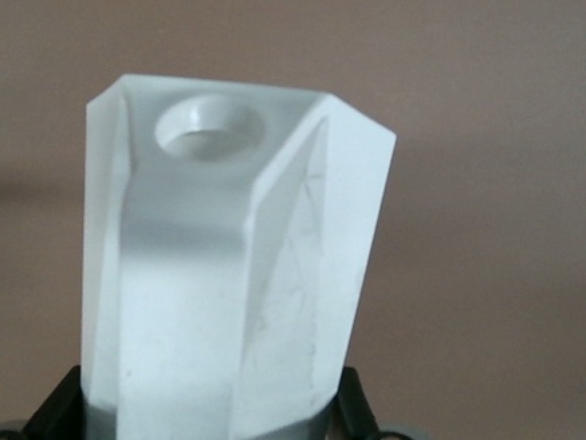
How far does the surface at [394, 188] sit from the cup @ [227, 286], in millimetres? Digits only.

422

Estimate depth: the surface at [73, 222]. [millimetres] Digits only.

412

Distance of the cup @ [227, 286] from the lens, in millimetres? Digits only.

89

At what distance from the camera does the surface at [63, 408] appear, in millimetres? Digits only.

125

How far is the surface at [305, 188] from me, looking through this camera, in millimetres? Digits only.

110

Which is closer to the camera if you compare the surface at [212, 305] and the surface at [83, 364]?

surface at [212, 305]

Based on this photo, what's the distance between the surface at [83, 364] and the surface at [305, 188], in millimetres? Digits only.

71

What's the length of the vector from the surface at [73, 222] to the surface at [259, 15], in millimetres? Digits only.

233

